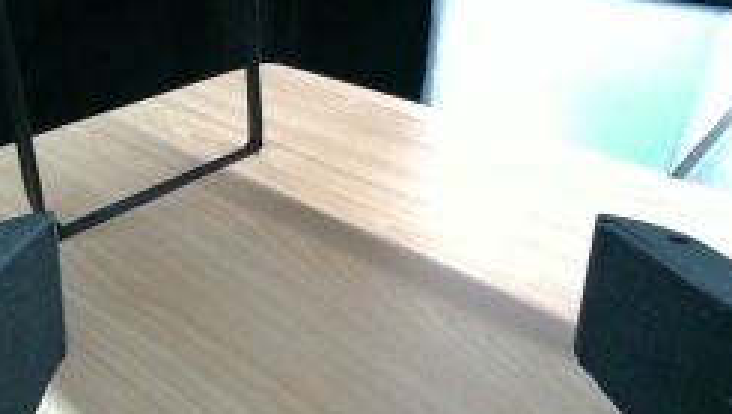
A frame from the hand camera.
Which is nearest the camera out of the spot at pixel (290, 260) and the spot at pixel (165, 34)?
spot at pixel (290, 260)
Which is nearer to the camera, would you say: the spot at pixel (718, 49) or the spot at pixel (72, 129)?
spot at pixel (72, 129)
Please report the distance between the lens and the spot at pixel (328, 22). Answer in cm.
168
